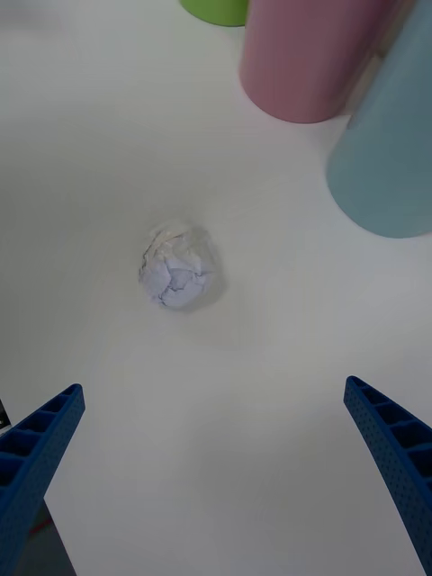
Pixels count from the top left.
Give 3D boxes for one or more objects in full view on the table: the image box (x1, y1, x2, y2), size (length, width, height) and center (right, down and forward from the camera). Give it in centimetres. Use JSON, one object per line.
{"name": "crumpled white paper ball", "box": [139, 220, 215, 309], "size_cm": [8.5, 6.2, 7.2], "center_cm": [-3.4, -2.4, 32.8]}

